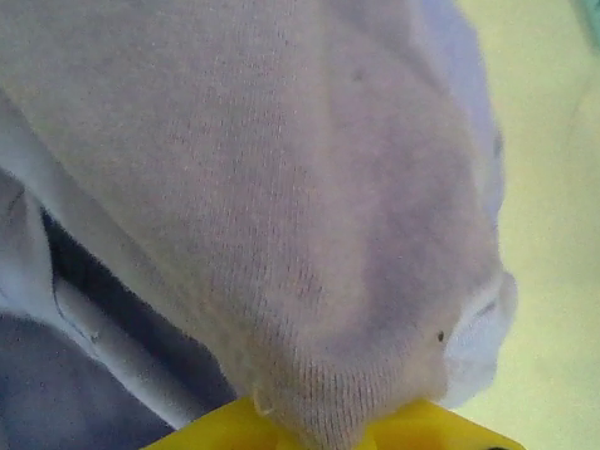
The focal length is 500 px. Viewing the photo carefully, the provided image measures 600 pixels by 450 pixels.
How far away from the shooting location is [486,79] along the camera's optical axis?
1.152 feet

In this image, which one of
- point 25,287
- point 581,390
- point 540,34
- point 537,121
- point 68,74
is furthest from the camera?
point 540,34

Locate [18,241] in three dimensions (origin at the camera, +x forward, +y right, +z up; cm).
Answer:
(14.2, -7.9, -0.5)

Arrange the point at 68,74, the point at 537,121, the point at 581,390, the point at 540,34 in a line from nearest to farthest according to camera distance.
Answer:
the point at 68,74, the point at 581,390, the point at 537,121, the point at 540,34

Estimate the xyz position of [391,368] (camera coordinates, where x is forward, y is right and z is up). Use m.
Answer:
(0.073, 0.014, -0.021)

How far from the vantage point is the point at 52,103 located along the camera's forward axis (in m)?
0.100

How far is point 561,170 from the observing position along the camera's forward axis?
1.278 feet

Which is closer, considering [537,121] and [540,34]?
[537,121]

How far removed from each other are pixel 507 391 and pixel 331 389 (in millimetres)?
262

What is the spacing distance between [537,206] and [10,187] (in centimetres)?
33.3

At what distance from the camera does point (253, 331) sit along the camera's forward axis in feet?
0.238

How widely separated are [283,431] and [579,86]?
48.5 cm

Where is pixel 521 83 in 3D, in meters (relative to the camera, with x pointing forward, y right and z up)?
(0.387, 0.179, 0.114)

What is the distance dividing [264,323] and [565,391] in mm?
322

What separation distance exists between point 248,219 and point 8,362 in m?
0.121

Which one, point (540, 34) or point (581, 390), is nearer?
point (581, 390)

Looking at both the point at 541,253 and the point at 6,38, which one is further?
the point at 541,253

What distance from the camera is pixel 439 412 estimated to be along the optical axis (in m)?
0.073

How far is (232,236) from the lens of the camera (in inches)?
3.17

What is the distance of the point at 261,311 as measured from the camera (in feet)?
0.240

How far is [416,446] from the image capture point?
71mm

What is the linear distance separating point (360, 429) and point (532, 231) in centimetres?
31.7

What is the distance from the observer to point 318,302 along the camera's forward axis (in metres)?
0.076
